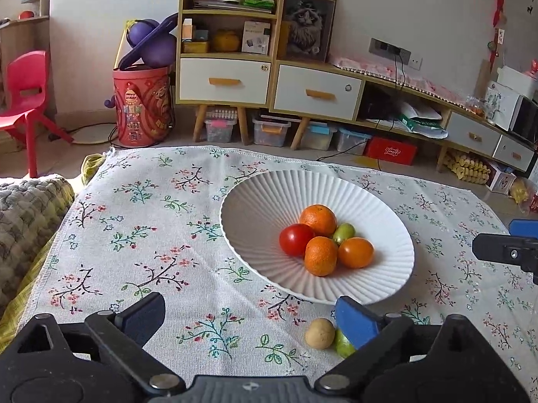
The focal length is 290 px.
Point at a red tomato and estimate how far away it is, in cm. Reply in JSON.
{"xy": [294, 238], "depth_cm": 28.2}
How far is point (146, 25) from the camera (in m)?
0.90
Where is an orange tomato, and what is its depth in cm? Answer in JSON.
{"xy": [356, 252], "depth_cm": 26.8}
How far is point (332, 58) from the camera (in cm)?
112.8
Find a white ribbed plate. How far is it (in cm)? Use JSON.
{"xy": [264, 203], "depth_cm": 33.3}
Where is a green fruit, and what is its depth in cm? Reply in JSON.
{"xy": [346, 231], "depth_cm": 30.1}
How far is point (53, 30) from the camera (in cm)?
96.5
